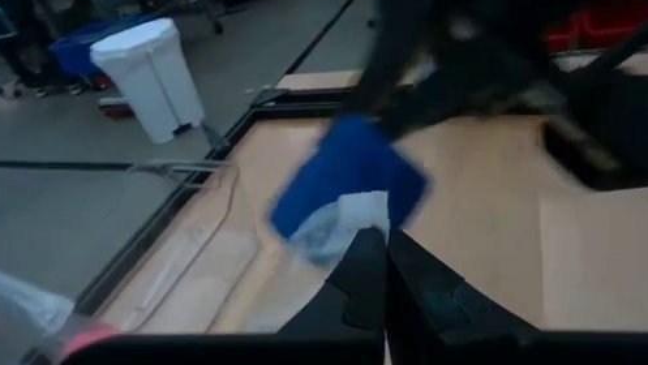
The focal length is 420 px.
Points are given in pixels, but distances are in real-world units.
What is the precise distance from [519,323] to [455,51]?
0.124m

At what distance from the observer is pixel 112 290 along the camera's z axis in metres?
0.524

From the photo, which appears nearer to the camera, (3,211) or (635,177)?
(635,177)

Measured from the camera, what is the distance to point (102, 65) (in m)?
2.282

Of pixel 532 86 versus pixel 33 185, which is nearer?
pixel 532 86

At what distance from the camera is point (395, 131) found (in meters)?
0.175

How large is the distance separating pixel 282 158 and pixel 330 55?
8.548ft

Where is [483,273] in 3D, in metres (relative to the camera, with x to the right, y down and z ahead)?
(0.158, 0.090, 0.412)

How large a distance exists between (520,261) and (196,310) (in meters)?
0.344

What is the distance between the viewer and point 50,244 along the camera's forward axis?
80.61 inches

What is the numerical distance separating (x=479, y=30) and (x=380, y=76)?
0.140 ft

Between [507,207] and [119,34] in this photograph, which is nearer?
[507,207]

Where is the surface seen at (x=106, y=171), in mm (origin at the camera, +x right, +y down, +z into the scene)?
(-1253, -65, 2482)

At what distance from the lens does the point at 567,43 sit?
169.6 cm

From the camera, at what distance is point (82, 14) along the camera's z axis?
346.2 centimetres

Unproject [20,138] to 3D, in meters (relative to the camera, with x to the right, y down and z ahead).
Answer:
(-2.249, -0.325, 3.203)

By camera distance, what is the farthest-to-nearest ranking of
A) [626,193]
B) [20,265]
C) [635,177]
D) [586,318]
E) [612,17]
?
[20,265] → [612,17] → [626,193] → [586,318] → [635,177]

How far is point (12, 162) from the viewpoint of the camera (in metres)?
2.911

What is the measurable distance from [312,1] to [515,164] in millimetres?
4348

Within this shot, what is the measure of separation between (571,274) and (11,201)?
2899 millimetres

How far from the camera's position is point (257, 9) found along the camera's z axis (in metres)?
4.612

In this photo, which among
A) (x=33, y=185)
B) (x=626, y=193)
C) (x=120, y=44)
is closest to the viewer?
(x=626, y=193)

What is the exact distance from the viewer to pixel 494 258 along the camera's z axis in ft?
1.385
